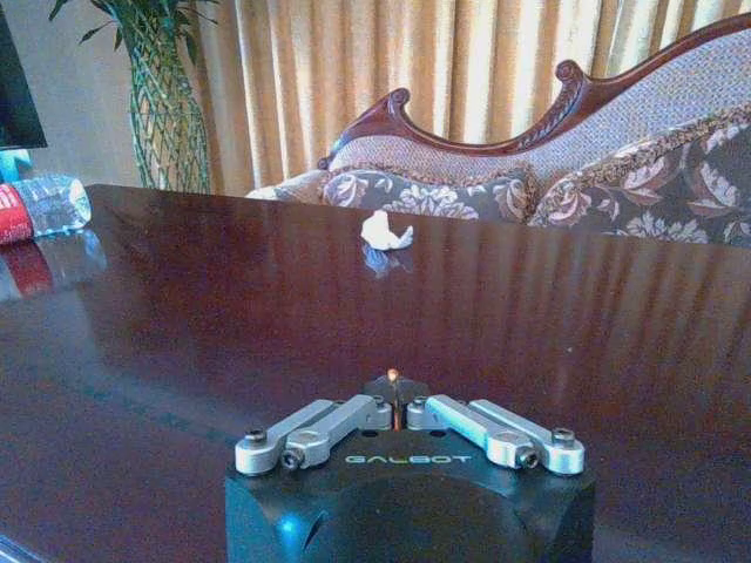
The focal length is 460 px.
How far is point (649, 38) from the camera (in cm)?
170.8
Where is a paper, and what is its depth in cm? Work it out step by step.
Position in the image: (377, 233)
Endpoints: (363, 222), (408, 245)
Size in the image = sqrt((408 - 363)^2 + (245 - 222)^2) = 51 px
Real size ≈ 5.0 cm
Distance from the camera = focal length * real size / size in the image = 460 * 5.0 / 51 = 45.1 cm
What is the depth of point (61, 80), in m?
2.293
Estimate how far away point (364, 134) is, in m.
1.734
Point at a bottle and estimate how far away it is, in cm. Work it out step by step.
Position in the image: (51, 204)
Endpoints: (36, 177), (47, 233)
Size in the image = sqrt((47 - 36)^2 + (233 - 177)^2) = 57 px
Real size ≈ 6.1 cm
Distance from the camera = focal length * real size / size in the image = 460 * 6.1 / 57 = 49.2 cm
